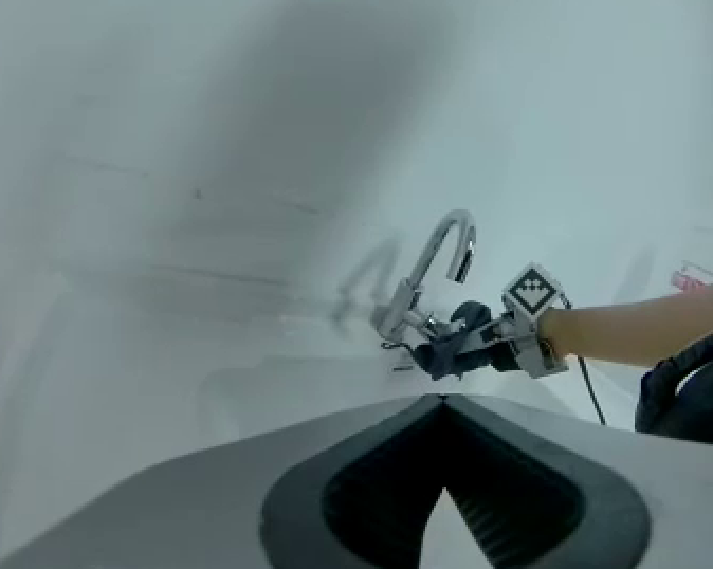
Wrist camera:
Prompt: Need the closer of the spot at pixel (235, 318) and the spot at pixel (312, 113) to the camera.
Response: spot at pixel (312, 113)

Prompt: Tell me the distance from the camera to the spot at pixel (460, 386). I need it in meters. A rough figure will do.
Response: 0.60

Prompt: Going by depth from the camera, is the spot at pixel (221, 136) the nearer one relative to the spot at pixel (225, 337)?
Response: yes

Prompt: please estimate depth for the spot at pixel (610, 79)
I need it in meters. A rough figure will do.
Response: 0.48

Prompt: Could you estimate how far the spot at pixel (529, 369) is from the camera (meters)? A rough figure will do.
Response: 0.42

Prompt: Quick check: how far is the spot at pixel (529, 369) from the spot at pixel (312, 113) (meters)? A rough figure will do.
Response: 0.48

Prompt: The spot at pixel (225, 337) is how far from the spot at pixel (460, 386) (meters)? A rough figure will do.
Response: 0.42

